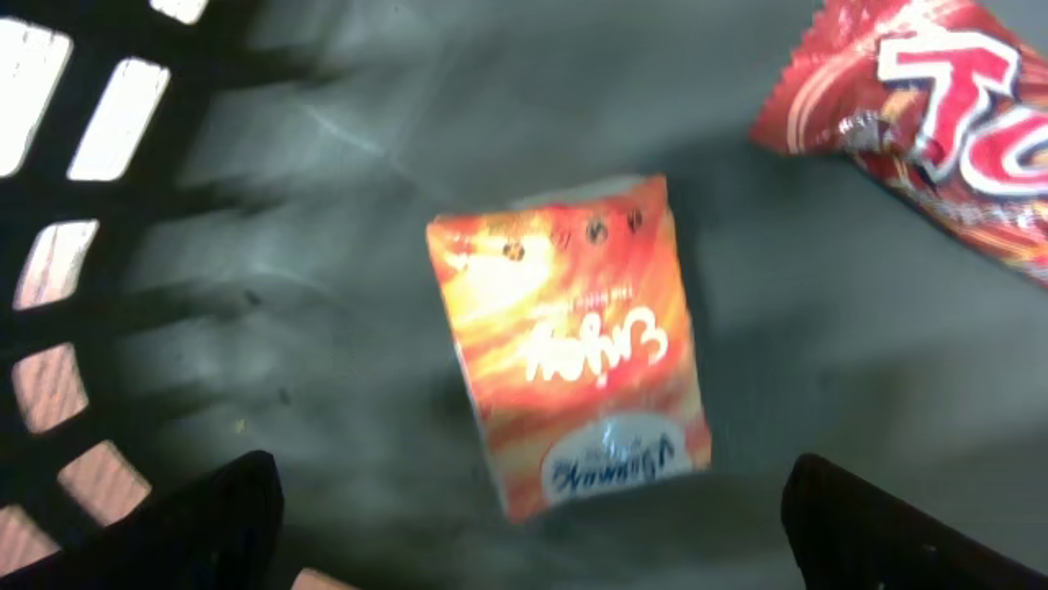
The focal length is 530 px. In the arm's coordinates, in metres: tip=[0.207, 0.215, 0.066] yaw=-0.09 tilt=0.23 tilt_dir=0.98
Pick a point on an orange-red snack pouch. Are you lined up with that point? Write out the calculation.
Orange-red snack pouch: pixel (559, 272)
Spot straight below the gripper: (512, 427)
Offset right in the image: about 0.009 m
Offset up in the image: about 0.034 m
Image right, in the arm's axes = (cos(yaw), sin(yaw)) = (cos(-0.09), sin(-0.09)) = (0.996, -0.090)
Image up, in the arm's axes = (-sin(yaw), cos(yaw)) = (0.090, 0.996)
Move = offset right * image right + offset up * image up = 0.009 * (0.996, -0.090) + 0.034 * (0.090, 0.996) = (0.012, 0.033) m
Goal = tip + move = (0.207, 0.215) + (0.012, 0.033) = (0.219, 0.248) m
Length of the move = sqrt(0.012^2 + 0.033^2) = 0.035 m
Lined up (within 0.02 m)? 0.035 >= 0.02, so no
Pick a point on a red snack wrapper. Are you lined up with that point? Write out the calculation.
Red snack wrapper: pixel (911, 90)
Spot straight below the gripper: (512, 427)
Offset right in the image: about 0.086 m
Offset up in the image: about 0.072 m
Image right, in the arm's axes = (cos(yaw), sin(yaw)) = (cos(-0.09), sin(-0.09)) = (0.996, -0.090)
Image up, in the arm's axes = (-sin(yaw), cos(yaw)) = (0.090, 0.996)
Move = offset right * image right + offset up * image up = 0.086 * (0.996, -0.090) + 0.072 * (0.090, 0.996) = (0.092, 0.064) m
Goal = tip + move = (0.207, 0.215) + (0.092, 0.064) = (0.299, 0.279) m
Length of the move = sqrt(0.092^2 + 0.064^2) = 0.112 m
Lined up (within 0.02 m)? 0.112 >= 0.02, so no
